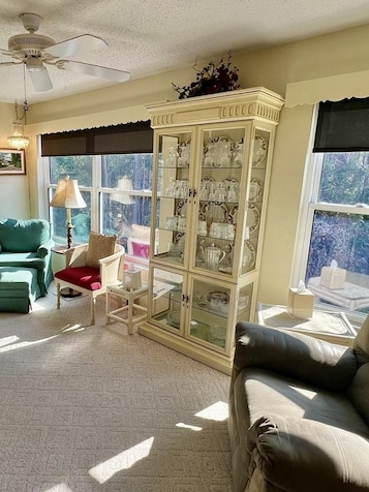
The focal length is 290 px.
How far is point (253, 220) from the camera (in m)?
2.314
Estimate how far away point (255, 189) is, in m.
2.264
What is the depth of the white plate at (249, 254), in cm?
234.8
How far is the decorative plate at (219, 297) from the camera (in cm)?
238.1
